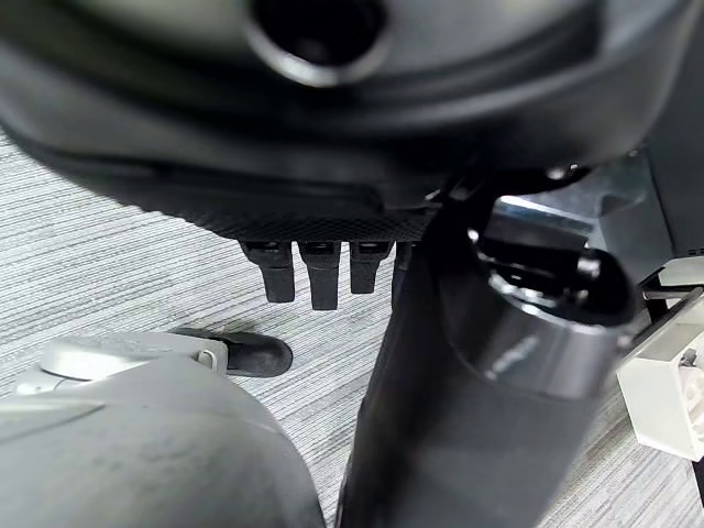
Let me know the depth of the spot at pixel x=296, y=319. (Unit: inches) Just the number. 23.1
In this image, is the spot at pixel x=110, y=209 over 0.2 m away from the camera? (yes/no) Yes
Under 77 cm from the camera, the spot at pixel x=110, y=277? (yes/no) Yes
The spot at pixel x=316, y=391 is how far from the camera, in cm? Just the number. 60.7
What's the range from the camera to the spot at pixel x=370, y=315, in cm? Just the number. 63.6
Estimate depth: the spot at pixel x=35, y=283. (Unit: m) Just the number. 0.472
